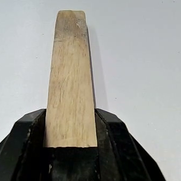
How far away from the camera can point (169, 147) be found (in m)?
0.108

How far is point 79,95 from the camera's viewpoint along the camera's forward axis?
0.335 feet

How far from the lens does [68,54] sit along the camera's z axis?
12.2cm

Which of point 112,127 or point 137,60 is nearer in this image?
point 112,127

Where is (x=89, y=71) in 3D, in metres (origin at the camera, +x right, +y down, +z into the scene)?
(-0.001, -0.013, 0.114)

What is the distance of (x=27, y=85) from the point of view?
12.5 centimetres

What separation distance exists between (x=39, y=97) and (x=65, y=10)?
0.274 feet

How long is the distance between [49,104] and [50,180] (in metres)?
0.042

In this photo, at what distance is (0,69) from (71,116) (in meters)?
0.080

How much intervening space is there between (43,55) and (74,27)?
37 millimetres

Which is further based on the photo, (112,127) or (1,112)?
(1,112)

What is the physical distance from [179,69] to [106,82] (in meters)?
0.067

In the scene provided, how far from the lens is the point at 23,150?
0.059 metres

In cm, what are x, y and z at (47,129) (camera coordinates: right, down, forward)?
(-2.4, 2.1, 8.6)

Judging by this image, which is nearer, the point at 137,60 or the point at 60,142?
the point at 60,142

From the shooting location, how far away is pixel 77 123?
0.295 feet

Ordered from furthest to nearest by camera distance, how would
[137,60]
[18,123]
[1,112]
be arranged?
[137,60]
[1,112]
[18,123]

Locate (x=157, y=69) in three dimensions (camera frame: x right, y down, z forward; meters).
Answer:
(0.057, -0.018, 0.148)

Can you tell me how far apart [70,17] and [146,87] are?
8.8 centimetres

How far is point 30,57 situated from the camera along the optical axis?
14.1cm

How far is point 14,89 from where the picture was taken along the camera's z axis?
0.397 ft

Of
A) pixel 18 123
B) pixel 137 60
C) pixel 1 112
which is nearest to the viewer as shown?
pixel 18 123

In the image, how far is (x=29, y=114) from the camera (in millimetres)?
85
